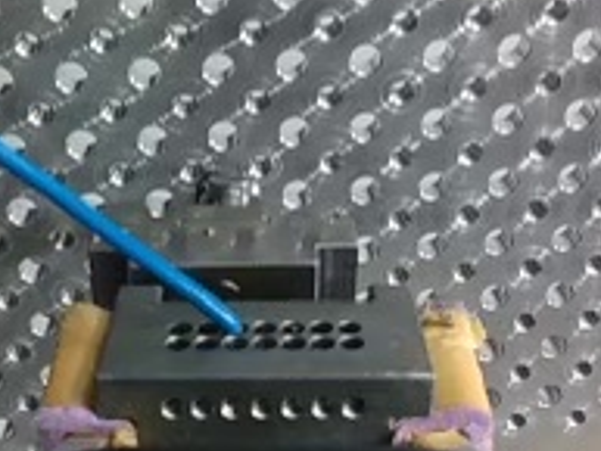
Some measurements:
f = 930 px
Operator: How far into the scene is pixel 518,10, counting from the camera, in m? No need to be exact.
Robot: Around 0.26 meters.
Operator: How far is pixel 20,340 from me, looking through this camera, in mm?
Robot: 293 millimeters from the camera.
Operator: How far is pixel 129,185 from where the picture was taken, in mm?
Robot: Estimated at 271 millimeters.
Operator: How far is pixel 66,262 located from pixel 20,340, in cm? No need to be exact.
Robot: 3 centimeters
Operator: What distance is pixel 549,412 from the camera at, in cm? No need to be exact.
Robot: 32 centimeters or so.
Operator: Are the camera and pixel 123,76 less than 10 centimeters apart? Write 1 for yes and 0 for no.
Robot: 0
